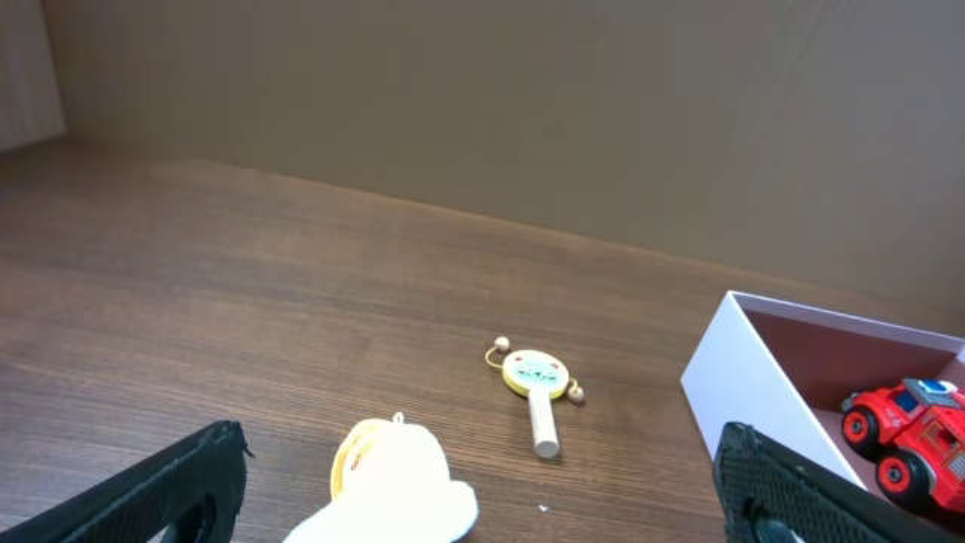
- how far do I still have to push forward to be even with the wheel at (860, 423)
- 21.1 centimeters
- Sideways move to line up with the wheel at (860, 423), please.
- 28.6 centimeters right
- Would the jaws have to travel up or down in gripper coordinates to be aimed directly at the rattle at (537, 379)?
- down
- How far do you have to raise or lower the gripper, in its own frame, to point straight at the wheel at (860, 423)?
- 19.3 centimeters down
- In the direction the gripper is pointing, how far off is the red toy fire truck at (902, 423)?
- 18.7 centimeters
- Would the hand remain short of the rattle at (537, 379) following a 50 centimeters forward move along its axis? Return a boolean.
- false
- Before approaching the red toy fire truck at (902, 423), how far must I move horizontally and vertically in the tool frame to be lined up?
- 29.1 centimeters right / 17.1 centimeters down
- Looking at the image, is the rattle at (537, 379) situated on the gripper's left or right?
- right
